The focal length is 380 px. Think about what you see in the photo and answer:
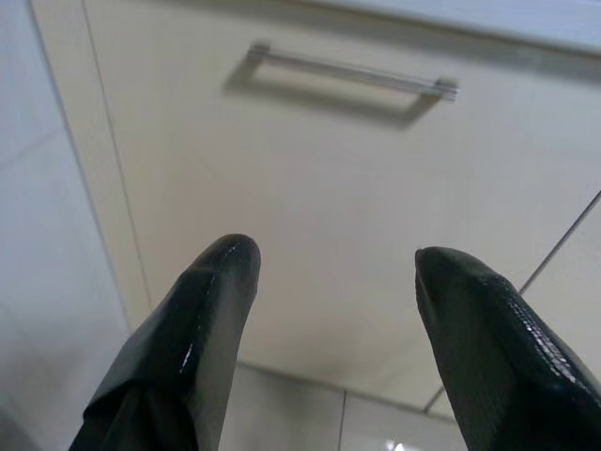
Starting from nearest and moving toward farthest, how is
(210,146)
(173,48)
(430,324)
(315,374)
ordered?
(430,324) < (173,48) < (210,146) < (315,374)

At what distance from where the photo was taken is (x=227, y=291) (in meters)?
0.074

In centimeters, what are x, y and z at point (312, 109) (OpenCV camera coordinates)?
(1.1, -12.1, 39.5)

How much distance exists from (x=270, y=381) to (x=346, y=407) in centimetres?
18.0

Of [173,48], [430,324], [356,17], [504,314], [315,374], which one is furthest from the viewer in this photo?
[315,374]

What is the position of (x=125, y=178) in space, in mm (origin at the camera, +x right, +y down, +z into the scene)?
(-240, -65, 517)

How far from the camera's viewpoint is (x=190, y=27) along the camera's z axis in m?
0.369

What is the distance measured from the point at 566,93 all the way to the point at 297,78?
250 millimetres

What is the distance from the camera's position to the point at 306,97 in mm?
387

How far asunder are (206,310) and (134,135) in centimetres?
46.1

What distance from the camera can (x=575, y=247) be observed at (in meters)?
0.449

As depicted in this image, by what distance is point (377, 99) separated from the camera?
1.224ft

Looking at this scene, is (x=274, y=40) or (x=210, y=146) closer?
(x=274, y=40)

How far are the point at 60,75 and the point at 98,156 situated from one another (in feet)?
0.344

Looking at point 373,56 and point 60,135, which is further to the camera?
point 60,135

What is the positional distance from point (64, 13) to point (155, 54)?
0.323ft

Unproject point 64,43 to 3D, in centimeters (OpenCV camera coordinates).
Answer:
(-25.6, -19.6, 40.7)

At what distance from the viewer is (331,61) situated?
357 millimetres

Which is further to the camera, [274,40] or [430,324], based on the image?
[274,40]

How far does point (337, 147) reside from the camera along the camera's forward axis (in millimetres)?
421

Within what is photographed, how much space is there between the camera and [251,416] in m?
0.828

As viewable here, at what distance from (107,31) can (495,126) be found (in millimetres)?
405

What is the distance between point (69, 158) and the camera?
0.509 metres
